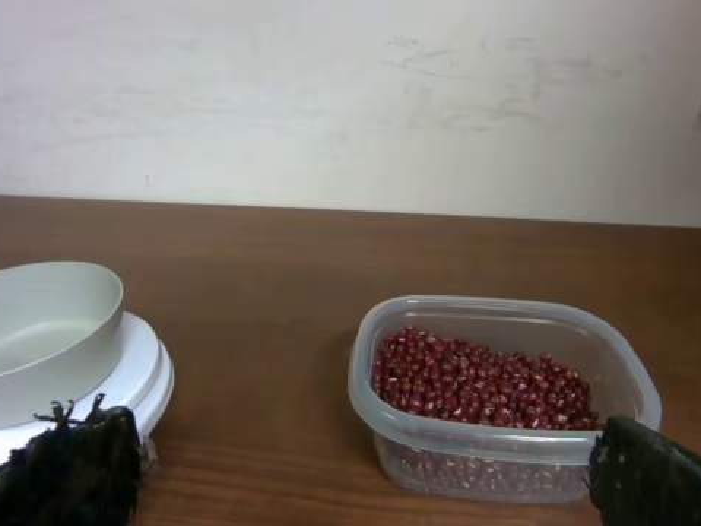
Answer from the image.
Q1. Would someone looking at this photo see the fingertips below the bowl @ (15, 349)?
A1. Yes.

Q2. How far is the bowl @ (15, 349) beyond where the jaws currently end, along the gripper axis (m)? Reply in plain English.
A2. Moving straight along its axis, the tool tip reaches the level of the bowl @ (15, 349) after 0.186 m.

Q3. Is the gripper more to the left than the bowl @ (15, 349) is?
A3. no

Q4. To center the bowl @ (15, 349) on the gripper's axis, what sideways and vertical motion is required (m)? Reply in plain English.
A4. In gripper coordinates, pointing the fingers straight at the bowl @ (15, 349) calls for a shift of 0.239 m left and 0.111 m down.

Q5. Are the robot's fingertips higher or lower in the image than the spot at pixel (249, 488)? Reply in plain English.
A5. In the image, the robot's fingertips appear higher than the spot at pixel (249, 488).

